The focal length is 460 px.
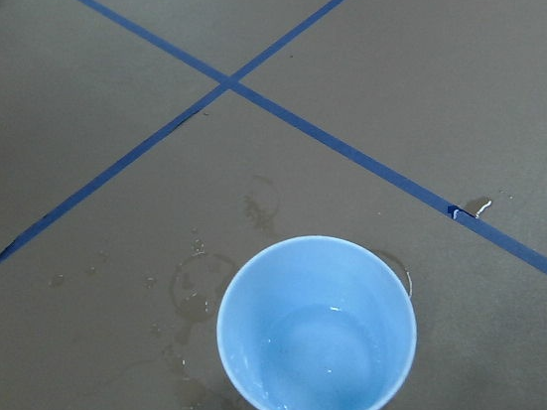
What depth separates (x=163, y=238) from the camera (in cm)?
30.7

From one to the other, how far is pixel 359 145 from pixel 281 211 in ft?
0.26

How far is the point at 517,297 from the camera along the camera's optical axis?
25.8 centimetres

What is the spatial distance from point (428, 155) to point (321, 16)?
185mm

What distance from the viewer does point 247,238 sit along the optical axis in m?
0.30

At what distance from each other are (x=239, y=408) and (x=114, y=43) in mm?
349

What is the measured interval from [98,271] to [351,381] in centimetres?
17.3

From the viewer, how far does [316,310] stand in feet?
0.81

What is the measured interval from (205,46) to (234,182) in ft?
0.53

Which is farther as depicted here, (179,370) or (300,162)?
(300,162)

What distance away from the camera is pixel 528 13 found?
0.40 metres

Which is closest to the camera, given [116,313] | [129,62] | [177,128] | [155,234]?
[116,313]

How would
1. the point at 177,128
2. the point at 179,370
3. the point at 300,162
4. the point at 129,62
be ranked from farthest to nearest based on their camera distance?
1. the point at 129,62
2. the point at 177,128
3. the point at 300,162
4. the point at 179,370

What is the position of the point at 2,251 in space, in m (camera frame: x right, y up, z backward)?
(-0.184, -0.032, -0.316)

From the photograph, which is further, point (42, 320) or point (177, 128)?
point (177, 128)

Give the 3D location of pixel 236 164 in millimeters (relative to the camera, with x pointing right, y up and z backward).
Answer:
(-27, 30, -336)

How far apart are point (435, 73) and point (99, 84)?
0.28 metres

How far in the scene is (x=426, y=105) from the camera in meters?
0.35

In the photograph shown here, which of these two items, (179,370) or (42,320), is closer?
(179,370)

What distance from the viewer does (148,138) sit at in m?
0.36

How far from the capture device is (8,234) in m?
0.32

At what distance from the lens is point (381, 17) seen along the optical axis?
41.4cm

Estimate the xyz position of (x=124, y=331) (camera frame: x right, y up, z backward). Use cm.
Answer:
(-8.8, -7.5, -27.3)
